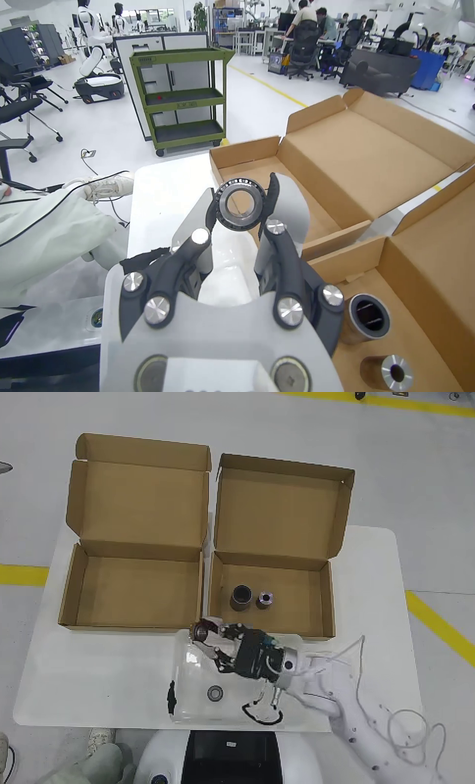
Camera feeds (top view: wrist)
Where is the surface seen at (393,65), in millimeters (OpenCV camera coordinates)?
(1996, -1494, 1963)

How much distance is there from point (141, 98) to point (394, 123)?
4.714 feet

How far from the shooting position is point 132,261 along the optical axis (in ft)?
0.740

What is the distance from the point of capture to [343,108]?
47.4cm

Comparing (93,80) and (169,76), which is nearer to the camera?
(169,76)

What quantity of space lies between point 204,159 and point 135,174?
20.2cm

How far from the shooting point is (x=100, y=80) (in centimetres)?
251.5

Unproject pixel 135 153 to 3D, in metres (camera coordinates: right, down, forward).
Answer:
(-0.888, -0.313, 1.623)

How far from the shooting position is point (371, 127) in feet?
1.334

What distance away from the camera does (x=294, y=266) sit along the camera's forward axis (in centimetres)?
7.0

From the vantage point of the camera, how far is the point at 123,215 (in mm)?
1124

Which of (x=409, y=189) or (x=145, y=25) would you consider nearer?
(x=409, y=189)

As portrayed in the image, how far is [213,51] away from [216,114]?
75.3cm

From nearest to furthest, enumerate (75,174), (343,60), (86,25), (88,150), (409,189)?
(409,189) < (75,174) < (88,150) < (86,25) < (343,60)

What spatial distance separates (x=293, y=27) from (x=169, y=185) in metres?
3.626

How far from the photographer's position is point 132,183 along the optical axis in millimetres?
646

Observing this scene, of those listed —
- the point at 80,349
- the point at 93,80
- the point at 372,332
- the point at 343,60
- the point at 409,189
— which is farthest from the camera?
the point at 343,60

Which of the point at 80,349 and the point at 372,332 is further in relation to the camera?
the point at 80,349

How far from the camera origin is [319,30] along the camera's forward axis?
2.595 m

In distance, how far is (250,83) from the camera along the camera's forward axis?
9.620ft

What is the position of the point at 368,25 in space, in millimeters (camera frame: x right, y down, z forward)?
(1966, -2314, 2254)

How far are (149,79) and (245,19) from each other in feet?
14.703

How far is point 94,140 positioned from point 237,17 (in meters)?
4.889
